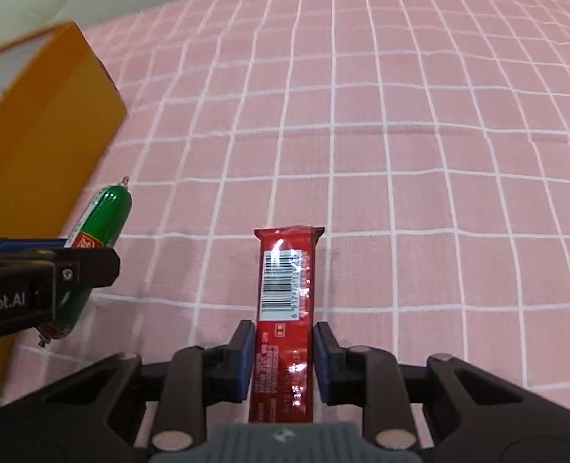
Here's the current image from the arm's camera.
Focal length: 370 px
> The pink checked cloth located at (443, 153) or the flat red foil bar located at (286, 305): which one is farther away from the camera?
pink checked cloth
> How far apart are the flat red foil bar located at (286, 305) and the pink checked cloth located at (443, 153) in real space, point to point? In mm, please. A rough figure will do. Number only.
164
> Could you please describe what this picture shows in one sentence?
A black gripper is positioned around a slim red wrapped bar on a pink cloth with white grid lines, with a green item in another dark gripper or holder and an orange-yellow box-like object to the left.
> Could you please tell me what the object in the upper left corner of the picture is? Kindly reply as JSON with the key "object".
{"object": "an orange-yellow box-like object"}
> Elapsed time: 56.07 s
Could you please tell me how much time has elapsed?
The elapsed time is 56.07 s.
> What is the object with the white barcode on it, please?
A wrapped snack bar, by its look
